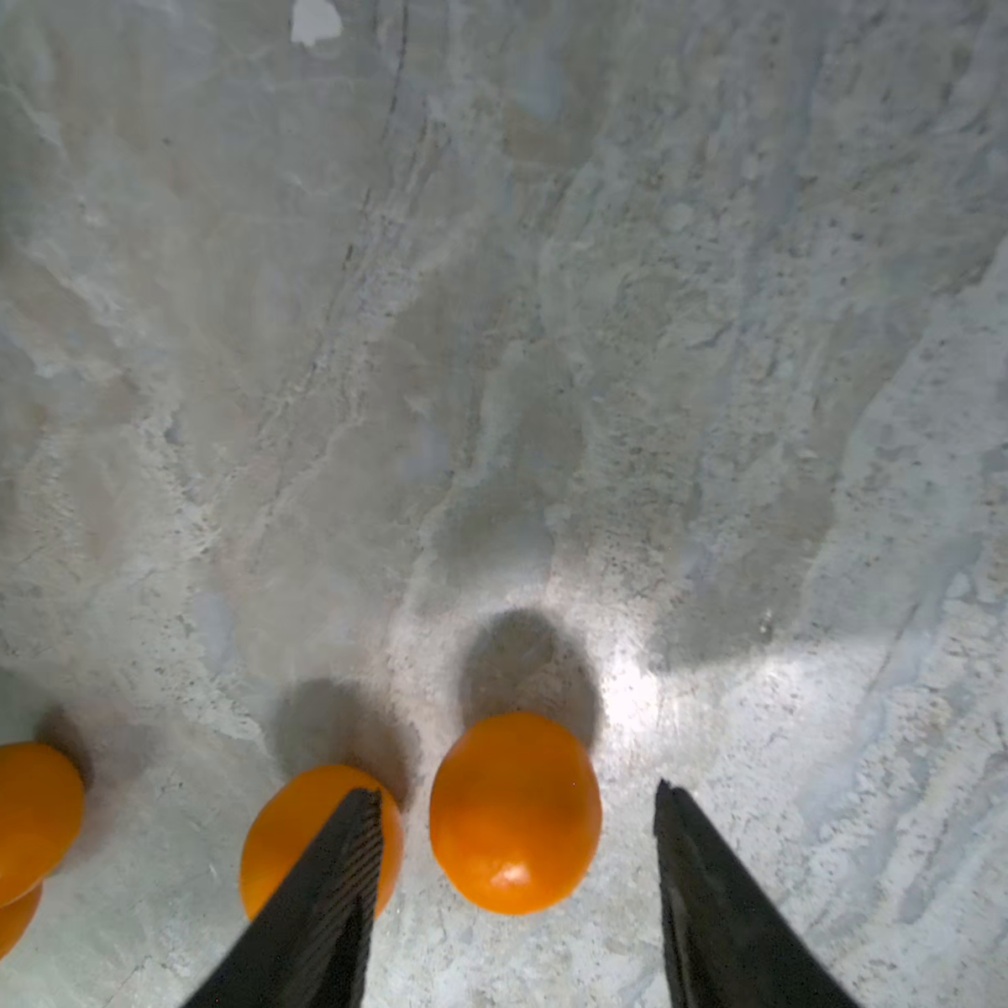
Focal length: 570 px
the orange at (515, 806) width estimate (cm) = 3.2
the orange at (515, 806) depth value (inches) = 3.8
